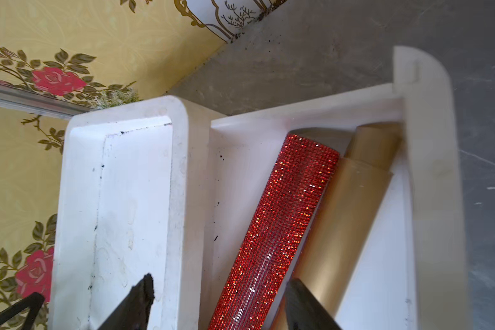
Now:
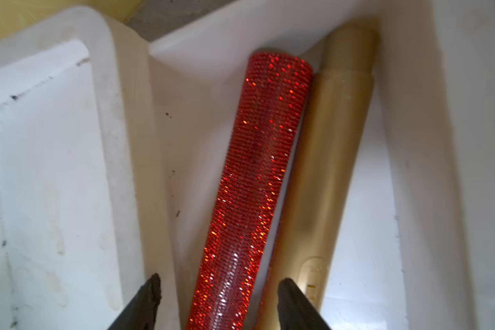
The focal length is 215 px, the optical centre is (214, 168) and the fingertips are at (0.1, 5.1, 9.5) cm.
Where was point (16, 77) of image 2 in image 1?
[127, 124]
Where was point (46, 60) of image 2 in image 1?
[146, 120]
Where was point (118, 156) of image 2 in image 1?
[178, 197]
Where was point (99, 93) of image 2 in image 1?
[173, 153]
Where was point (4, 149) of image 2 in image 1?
[109, 164]
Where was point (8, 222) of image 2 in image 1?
[101, 213]
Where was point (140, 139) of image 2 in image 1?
[191, 186]
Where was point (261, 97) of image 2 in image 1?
[290, 171]
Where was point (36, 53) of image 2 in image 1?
[142, 118]
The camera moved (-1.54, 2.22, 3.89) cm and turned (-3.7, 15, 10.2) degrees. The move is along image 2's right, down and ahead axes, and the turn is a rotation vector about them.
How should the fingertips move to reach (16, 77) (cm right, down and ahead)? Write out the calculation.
Match in image 1: (127, 124)
Lens distortion: small
Without the rotation = (127, 124) rotated by (3.7, -15, -10.2) degrees = (40, 125)
Shift in y = 125 − 77 = 48 px
Pixels from centre = 125 − 168 = -43 px
Depth = (focal length × move down − pixels from centre × move ahead) / shift = (215 × 2.22 − (-43) × 3.89) / 48 = (477.3 − (-167.27)) / 48 = 644.57 / 48 = 13.4 cm
Right of the camera ≈ -12.4 cm
Down from the camera ≈ -5.3 cm
Offset = (right, down, depth) − fingertips = (-12.4, -5.3, 13.4) − (0.1, 5.1, 9.5) = (-12.5, -10.4, 3.9) cm
Between the fingers? no
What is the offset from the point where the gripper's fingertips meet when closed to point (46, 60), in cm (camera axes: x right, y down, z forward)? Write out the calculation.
Match in image 1: (146, 120)
Lens distortion: small
Without the rotation = (146, 120) rotated by (3.7, -15, -10.2) degrees = (65, 118)
Shift in y = 118 − 60 = 58 px
Pixels from centre = 118 − 168 = -50 px
Depth = (focal length × move down − pixels from centre × move ahead) / shift = (215 × 2.22 − (-50) × 3.89) / 58 = (477.3 − (-194.5)) / 58 = 671.8 / 58 = 11.6 cm
Right of the camera ≈ -9.1 cm
Down from the camera ≈ -5.4 cm
Offset = (right, down, depth) − fingertips = (-9.1, -5.4, 11.6) − (0.1, 5.1, 9.5) = (-9.2, -10.5, 2.1) cm
Between the fingers? no
